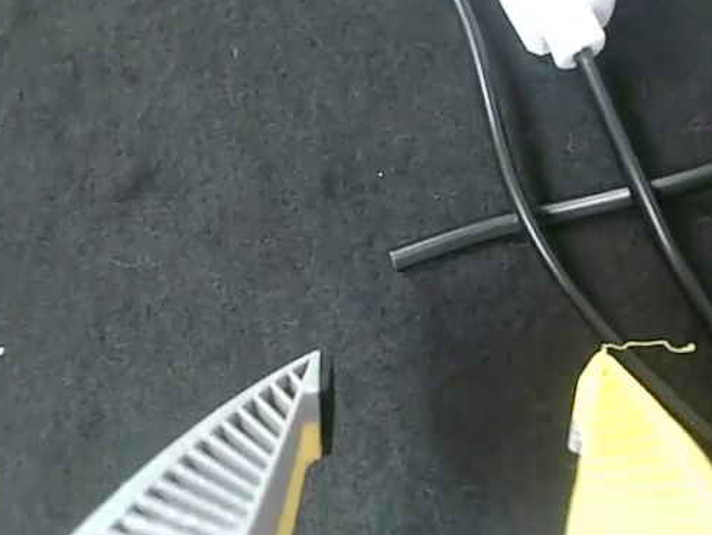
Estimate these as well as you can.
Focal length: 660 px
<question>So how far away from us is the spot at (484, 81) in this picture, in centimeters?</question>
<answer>15.2 centimeters.</answer>
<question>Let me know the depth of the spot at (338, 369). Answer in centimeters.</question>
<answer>15.6 centimeters.</answer>
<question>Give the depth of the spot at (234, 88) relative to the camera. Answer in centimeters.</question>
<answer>17.2 centimeters.</answer>
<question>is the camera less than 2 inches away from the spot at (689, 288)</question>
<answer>Nope.</answer>
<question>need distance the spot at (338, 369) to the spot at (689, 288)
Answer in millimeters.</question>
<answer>78 millimeters.</answer>
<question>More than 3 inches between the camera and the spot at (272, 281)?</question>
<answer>Yep.</answer>
